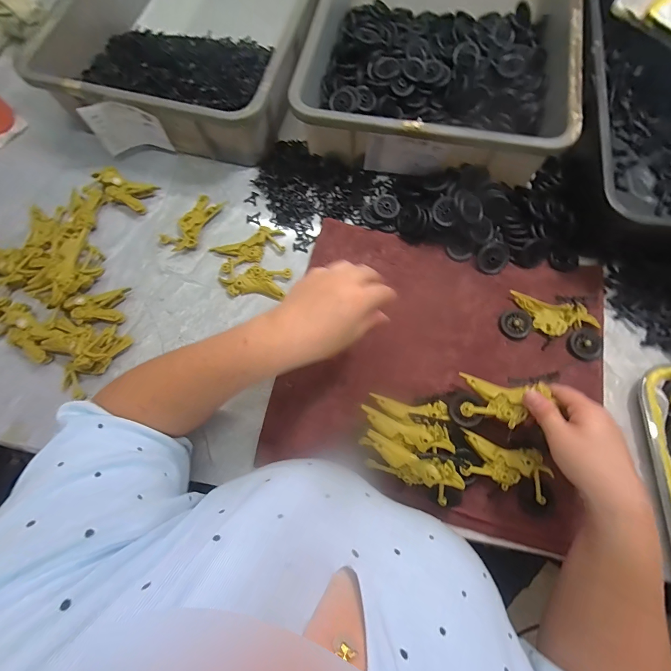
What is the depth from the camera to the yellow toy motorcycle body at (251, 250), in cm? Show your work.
Opposite edges: (209, 250), (284, 234)
Actual span across the line of sight ≈ 10.8 cm
Span in pixels = sqrt((284 - 209)^2 + (250 - 234)^2) = 77 px
Focal length ≈ 320 px
Depth = focal length * actual span / span in pixels = 320 * 10.8 / 77 = 44.9 cm
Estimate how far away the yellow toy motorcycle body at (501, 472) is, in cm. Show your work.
Opposite edges: (465, 439), (553, 473)
Actual span across the line of sight ≈ 10.5 cm
Span in pixels = sqrt((553 - 465)^2 + (473 - 439)^2) = 94 px
Depth = focal length * actual span / span in pixels = 320 * 10.5 / 94 = 35.7 cm
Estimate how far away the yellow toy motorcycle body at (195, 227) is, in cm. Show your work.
Opposite edges: (221, 203), (173, 251)
Actual span across the line of sight ≈ 9.8 cm
Span in pixels = sqrt((221 - 173)^2 + (251 - 203)^2) = 68 px
Depth = focal length * actual span / span in pixels = 320 * 9.8 / 68 = 46.1 cm
